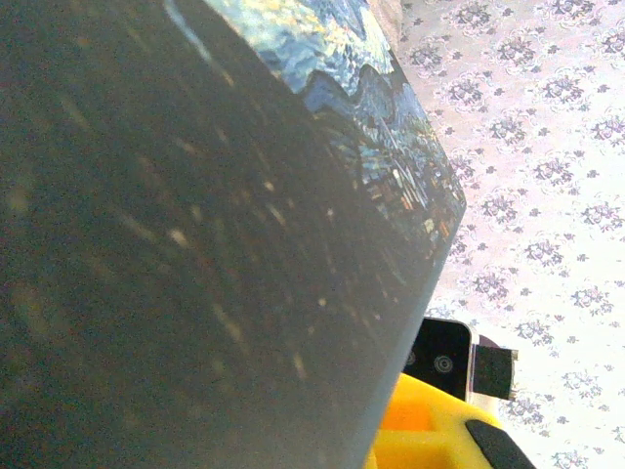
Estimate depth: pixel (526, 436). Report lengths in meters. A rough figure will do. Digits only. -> 0.51
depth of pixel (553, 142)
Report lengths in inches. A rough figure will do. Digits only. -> 20
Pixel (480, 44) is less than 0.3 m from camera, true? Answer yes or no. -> no
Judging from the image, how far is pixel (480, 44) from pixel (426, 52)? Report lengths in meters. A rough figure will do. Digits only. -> 0.08
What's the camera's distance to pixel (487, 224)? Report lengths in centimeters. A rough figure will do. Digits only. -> 54
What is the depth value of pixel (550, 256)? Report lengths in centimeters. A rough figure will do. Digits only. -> 51
